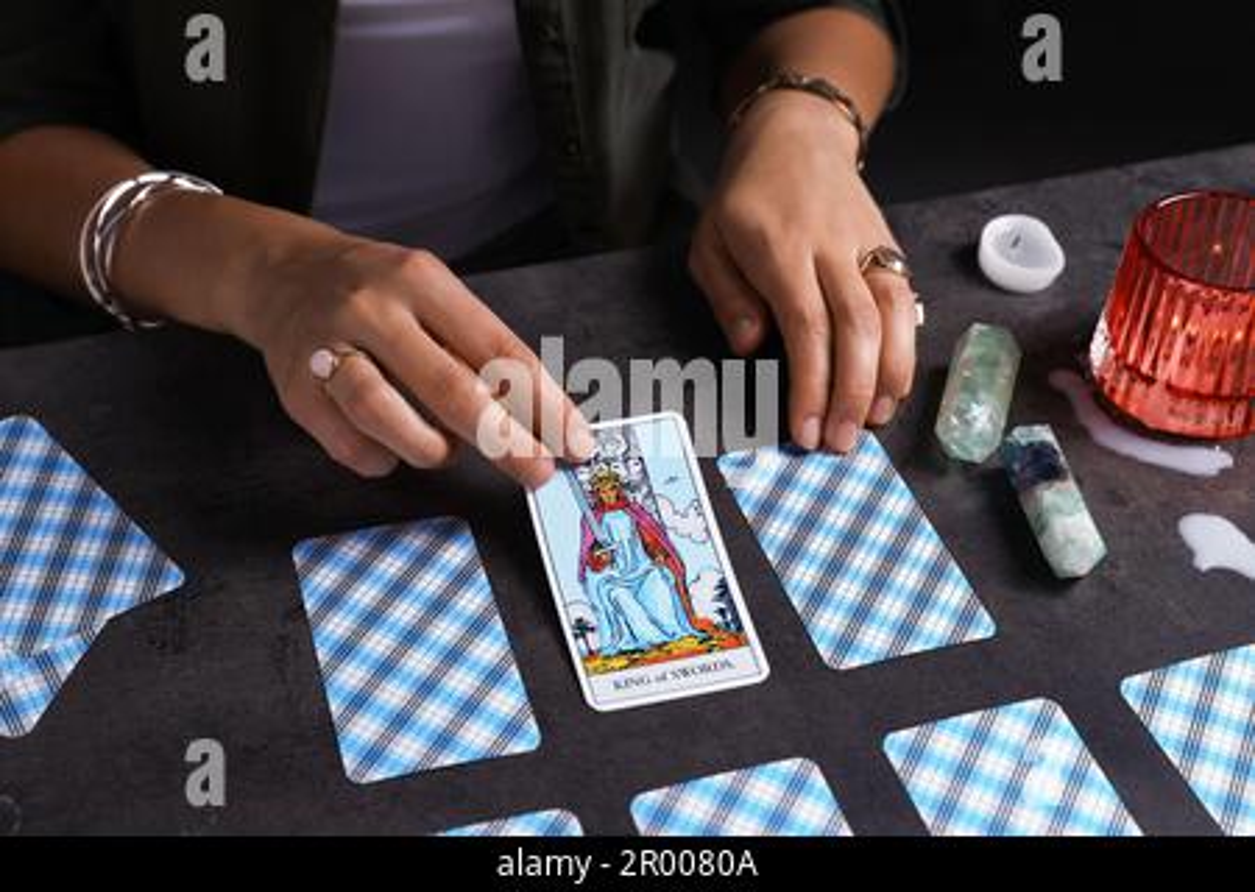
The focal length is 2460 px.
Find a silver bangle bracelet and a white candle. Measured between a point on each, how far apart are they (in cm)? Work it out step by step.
Silver bangle bracelet: at (112, 229), depth ≈ 105.7 cm
White candle: at (1019, 255), depth ≈ 106.3 cm
Difference in the image plane ≈ 39.1 cm
Depth difference = 106.3 − 105.7 = 0.6 cm
Straight-line distance = √(difference in the image plane² + depth difference²) = √(39.1² + 0.6²) = 39.1 cm
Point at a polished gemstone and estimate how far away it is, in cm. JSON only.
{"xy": [1052, 503], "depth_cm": 95.1}
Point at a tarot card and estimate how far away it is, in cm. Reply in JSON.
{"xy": [642, 570], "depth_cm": 94.5}
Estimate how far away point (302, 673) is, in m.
0.906
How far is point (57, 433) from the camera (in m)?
0.980
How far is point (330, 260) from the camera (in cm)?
98.6
